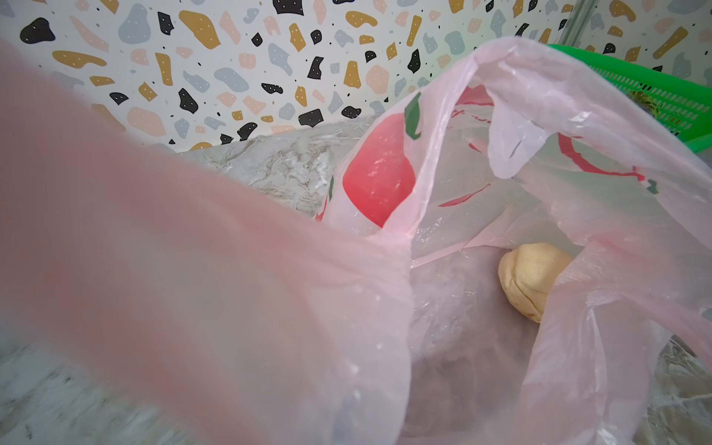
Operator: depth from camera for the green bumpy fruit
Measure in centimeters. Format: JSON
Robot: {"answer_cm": null}
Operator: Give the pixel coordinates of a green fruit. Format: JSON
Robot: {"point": null}
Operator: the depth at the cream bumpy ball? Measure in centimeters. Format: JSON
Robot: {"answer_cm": 24.1}
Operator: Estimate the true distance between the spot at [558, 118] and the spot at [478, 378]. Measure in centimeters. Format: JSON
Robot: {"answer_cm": 22.5}
